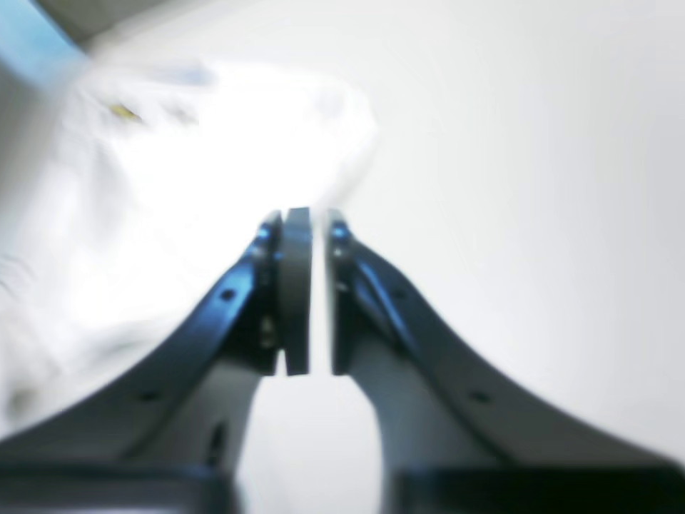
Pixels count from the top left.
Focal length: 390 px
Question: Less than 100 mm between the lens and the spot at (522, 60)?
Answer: No

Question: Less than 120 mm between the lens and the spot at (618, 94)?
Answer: No

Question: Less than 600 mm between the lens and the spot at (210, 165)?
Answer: Yes

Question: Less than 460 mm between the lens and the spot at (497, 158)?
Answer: Yes

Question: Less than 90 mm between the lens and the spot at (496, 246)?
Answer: No

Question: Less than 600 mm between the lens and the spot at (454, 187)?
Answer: Yes

